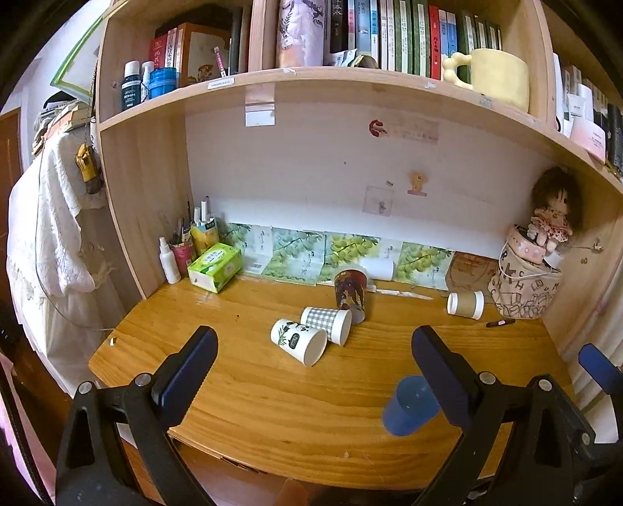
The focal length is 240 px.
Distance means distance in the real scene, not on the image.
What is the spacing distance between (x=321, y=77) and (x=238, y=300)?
0.485 metres

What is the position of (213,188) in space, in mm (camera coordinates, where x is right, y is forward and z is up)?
(-289, 638, 211)

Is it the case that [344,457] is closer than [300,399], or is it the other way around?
[344,457]

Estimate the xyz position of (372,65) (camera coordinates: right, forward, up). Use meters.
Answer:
(0.078, 0.228, 0.253)

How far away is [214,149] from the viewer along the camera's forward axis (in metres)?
0.572

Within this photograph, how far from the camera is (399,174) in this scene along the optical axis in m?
0.514

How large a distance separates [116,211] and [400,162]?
2.166ft

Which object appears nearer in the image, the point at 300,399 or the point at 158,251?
the point at 300,399

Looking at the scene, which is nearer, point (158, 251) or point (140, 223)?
point (140, 223)

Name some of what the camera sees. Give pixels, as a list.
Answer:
- patterned bag [524, 288]

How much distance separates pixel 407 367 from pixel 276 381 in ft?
0.793

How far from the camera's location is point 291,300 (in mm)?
554

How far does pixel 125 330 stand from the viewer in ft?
1.384

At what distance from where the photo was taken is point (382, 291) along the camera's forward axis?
1.912 ft

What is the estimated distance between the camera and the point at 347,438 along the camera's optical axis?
0.934 feet

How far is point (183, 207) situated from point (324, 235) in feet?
1.390

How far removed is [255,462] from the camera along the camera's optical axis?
0.245 metres

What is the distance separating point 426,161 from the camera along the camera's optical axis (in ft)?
1.573
